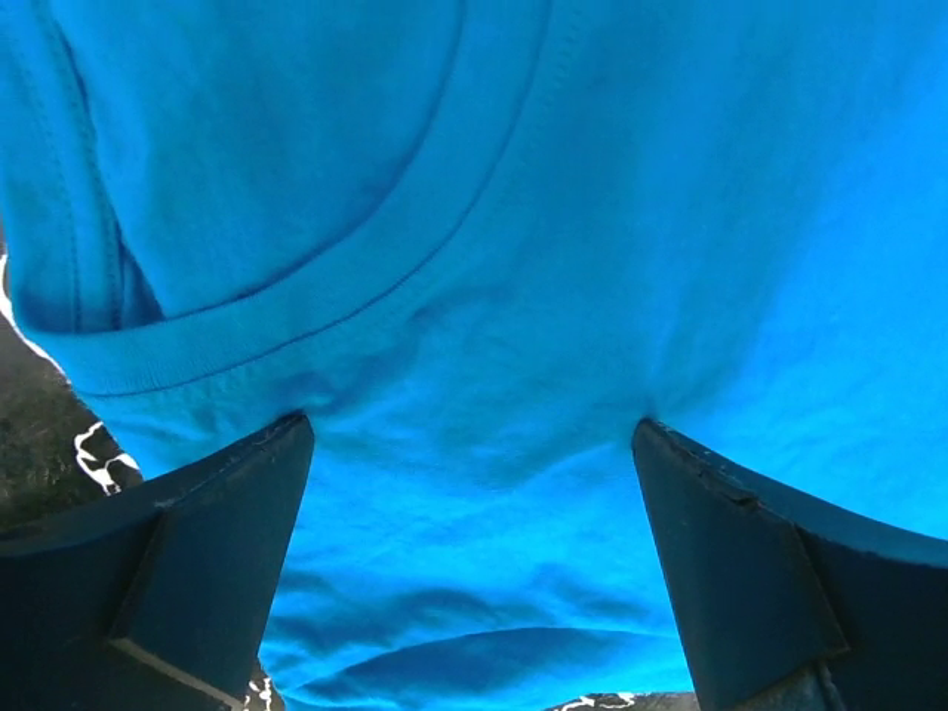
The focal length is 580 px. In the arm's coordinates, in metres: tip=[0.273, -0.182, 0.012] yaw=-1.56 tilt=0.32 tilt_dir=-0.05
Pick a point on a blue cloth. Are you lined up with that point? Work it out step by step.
Blue cloth: pixel (482, 233)
Going straight down, the gripper lands at: (468, 432)
Error right in the picture ≈ 0.003 m
Error up in the picture ≈ 0.054 m
Picture right, in the arm's axes = (cos(yaw), sin(yaw)) = (cos(-1.56), sin(-1.56)) = (0.011, -1.000)
Picture up, in the arm's axes = (-sin(yaw), cos(yaw)) = (1.000, 0.011)
Move = error right × picture right + error up × picture up = 0.003 × (0.011, -1.000) + 0.054 × (1.000, 0.011) = (0.054, -0.002) m
Target = tip + move = (0.273, -0.182) + (0.054, -0.002) = (0.327, -0.184) m
Distance to move = √(0.054² + (-0.002)²) = 0.054 m
Lined up (within 0.02 m)? 0.054 ≥ 0.02, so no
